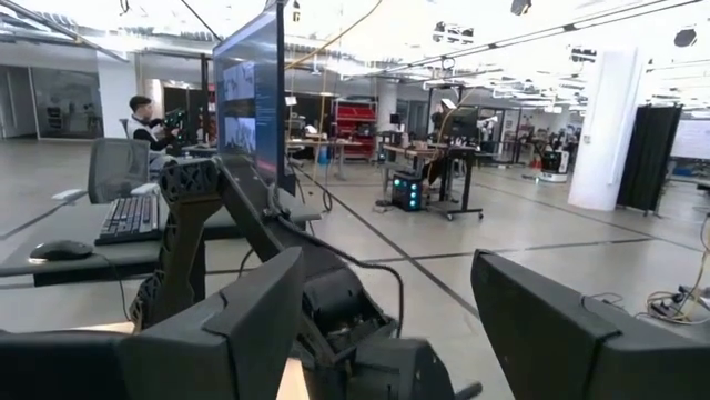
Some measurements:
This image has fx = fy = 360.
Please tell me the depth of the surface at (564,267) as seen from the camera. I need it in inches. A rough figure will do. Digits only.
133
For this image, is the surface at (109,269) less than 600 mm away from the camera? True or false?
false
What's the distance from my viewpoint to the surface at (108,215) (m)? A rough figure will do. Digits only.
1.17
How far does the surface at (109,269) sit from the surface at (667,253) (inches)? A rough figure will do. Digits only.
194
